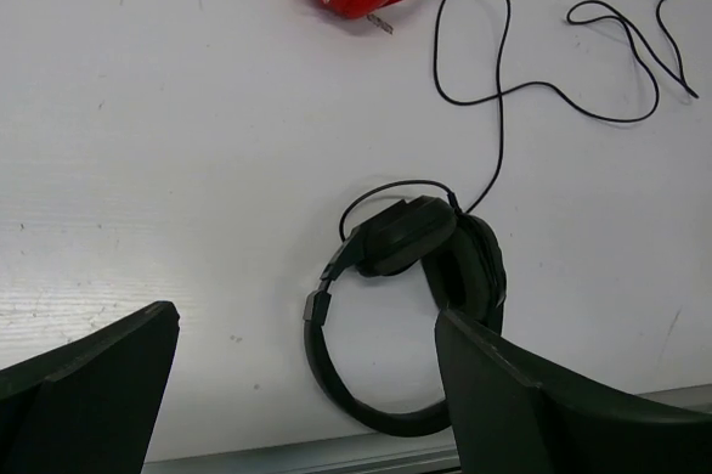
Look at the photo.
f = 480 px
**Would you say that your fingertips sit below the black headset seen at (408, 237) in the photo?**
yes

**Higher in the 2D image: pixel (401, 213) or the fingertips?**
pixel (401, 213)

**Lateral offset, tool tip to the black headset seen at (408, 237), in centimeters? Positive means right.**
6.9

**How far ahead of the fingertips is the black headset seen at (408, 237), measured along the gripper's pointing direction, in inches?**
6.3

